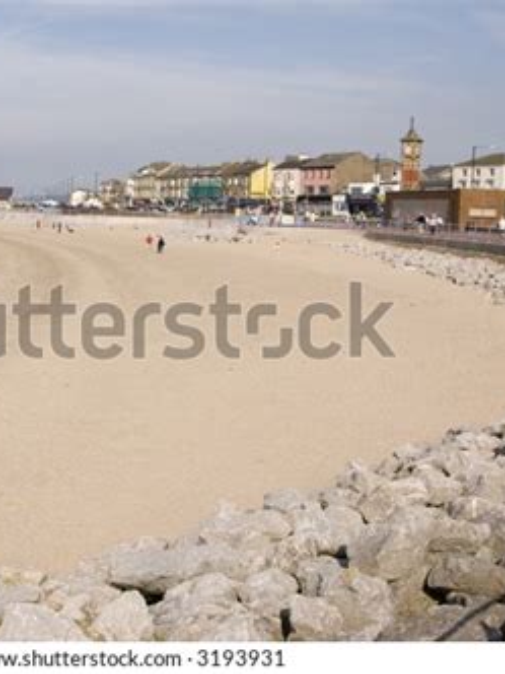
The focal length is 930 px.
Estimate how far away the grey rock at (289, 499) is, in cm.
706.8
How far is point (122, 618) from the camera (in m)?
4.742
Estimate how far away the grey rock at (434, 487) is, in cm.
669.9
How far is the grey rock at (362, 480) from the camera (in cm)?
735.5
